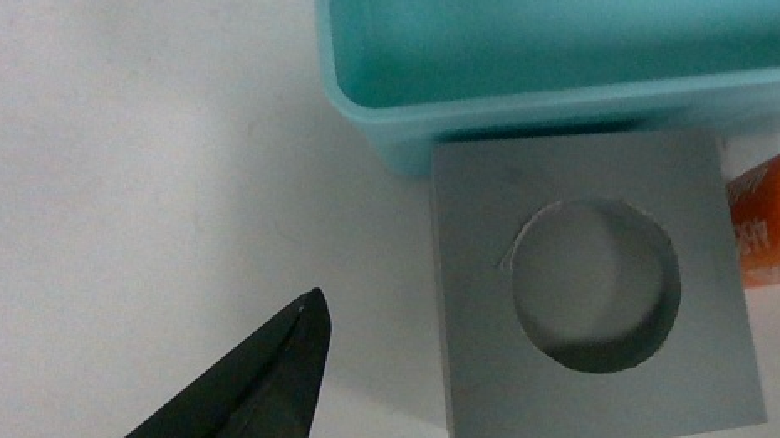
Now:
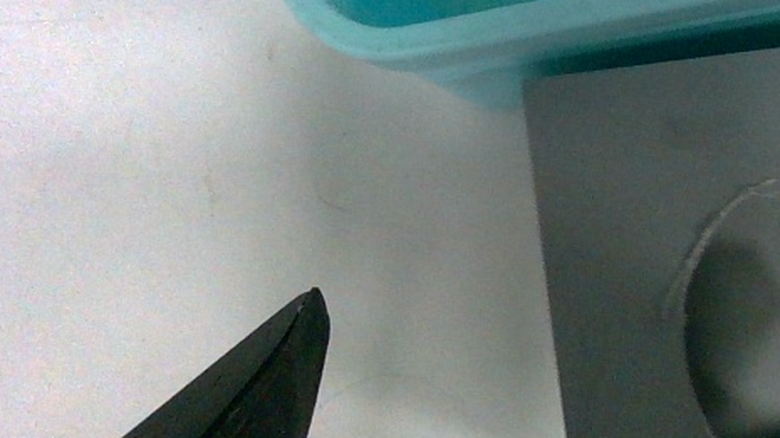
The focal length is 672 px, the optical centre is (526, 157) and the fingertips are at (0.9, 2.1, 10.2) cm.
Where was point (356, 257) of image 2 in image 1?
[302, 274]
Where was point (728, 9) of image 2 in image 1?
[547, 112]
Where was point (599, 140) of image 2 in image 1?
[471, 178]
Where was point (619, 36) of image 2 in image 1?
[484, 122]
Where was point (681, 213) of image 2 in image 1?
[512, 217]
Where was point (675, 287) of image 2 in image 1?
[507, 255]
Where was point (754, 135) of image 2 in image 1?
[551, 178]
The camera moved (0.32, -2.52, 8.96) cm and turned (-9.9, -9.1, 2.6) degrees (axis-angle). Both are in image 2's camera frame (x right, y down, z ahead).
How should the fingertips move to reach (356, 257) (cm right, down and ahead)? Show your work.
Match in image 1: (302, 274)
Lens distortion: small
With the camera's turn undone = (302, 274) rotated by (9.9, 9.1, -2.6) degrees = (421, 161)
Parallax in y = 161 - 257 = -96 px
Pixels from centre = 161 - 157 = 4 px
Depth = (focal length · move down - pixels from centre · move ahead) / parallax = (672 · (-2.52) - 4 · 8.96) / (-96) = (-1693.44 - 35.84) / (-96) = -1729.28 / (-96) = 18.0 cm
Right of the camera = (x - centre x) · depth / focal length = (356 - 526) · 18.0 / 672 = -4.6 cm
Down from the camera = (y - centre y) · depth / focal length = (257 - 157) · 18.0 / 672 = 2.7 cm
Offset = (right, down, depth) - fingertips = (-4.6, 2.7, 18.0) - (0.9, 2.1, 10.2) = (-5.5, 0.6, 7.8) cm
Would the fingertips close on that exact spot? no
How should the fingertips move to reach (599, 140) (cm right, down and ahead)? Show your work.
Match in image 1: (471, 178)
Lens distortion: small
With the camera's turn undone = (471, 178) rotated by (9.9, 9.1, -2.6) degrees = (577, 61)
Parallax in y = 61 - 140 = -79 px
Pixels from centre = 61 - 157 = -96 px
Depth = (focal length · move down - pixels from centre · move ahead) / parallax = (672 · (-2.52) - (-96) · 8.96) / (-79) = (-1693.44 - (-860.16)) / (-79) = -833.28 / (-79) = 10.5 cm
Right of the camera = (x - centre x) · depth / focal length = (599 - 526) · 10.5 / 672 = 1.1 cm
Down from the camera = (y - centre y) · depth / focal length = (140 - 157) · 10.5 / 672 = -0.3 cm
Offset = (right, down, depth) - fingertips = (1.1, -0.3, 10.5) - (0.9, 2.1, 10.2) = (0.2, -2.4, 0.3) cm
Would the fingertips close on that exact spot? no
